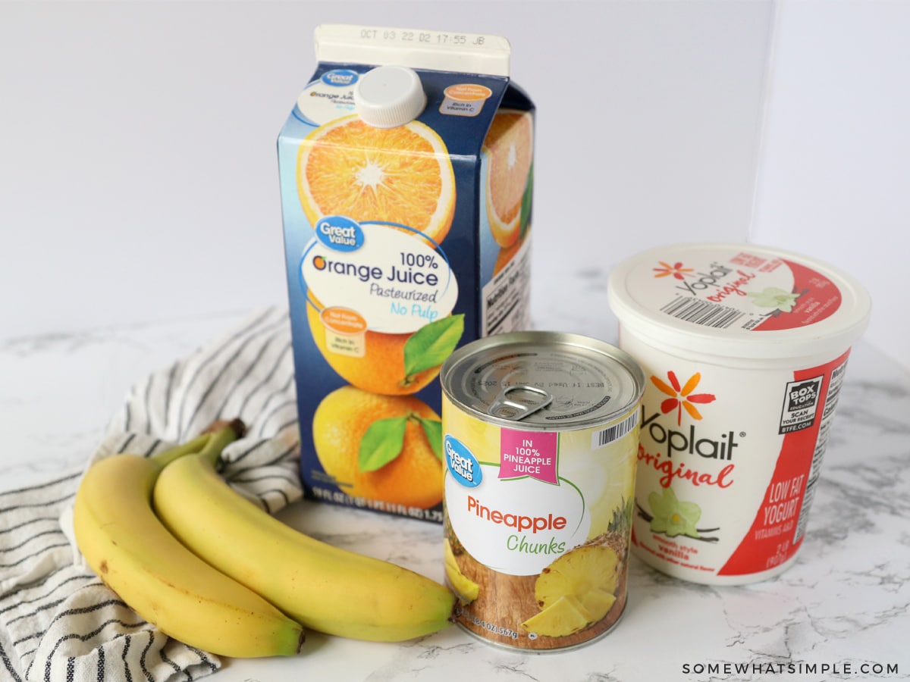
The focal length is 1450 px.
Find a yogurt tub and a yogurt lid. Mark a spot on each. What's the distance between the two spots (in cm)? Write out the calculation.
Yogurt tub: at (731, 399), depth ≈ 63.9 cm
Yogurt lid: at (737, 301), depth ≈ 66.9 cm
Gap in the image plane ≈ 4.5 cm
Depth gap = 66.9 − 63.9 = 3.0 cm
Straight-line distance = √(gap in the image plane² + depth gap²) = √(4.5² + 3.0²) = 5.4 cm
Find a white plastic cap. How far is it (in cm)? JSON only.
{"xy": [390, 96], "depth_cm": 66.7}
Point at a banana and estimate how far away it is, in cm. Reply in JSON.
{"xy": [296, 562], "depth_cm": 65.3}
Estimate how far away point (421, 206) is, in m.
0.67
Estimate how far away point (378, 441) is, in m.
0.72
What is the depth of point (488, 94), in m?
0.68
